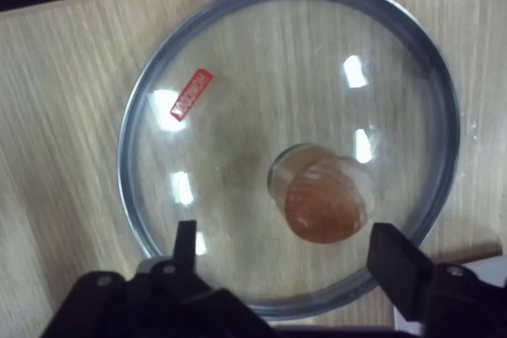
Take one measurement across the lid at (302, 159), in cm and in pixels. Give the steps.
Physical span ≈ 18.3 cm
Edges: (118, 159), (455, 159)
Span in the image = 455 - 118 = 337 px
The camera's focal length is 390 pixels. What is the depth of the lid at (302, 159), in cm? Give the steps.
Depth = focal length · physical span / span in the image = 390 · 18.3 / 337 = 21.2 cm
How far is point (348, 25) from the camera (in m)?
0.192
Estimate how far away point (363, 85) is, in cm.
20.2
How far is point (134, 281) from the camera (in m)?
0.122
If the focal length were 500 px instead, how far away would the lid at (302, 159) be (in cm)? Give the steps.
Depth = focal length · physical span / span in the image = 500 · 18.3 / 337 = 27.2 cm
